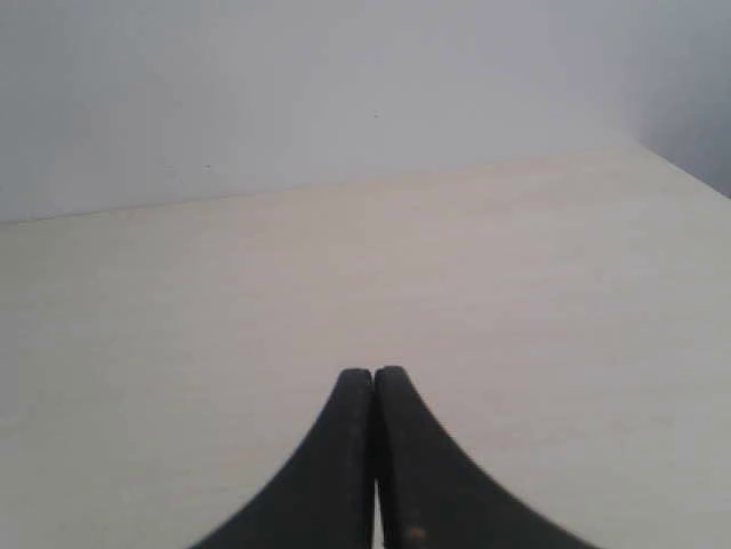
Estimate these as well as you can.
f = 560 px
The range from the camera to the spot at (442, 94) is seventy centimetres.
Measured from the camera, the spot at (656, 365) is forty centimetres away.
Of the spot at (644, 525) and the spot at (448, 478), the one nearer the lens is the spot at (448, 478).
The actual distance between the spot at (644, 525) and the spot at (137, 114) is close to sixty-four centimetres.
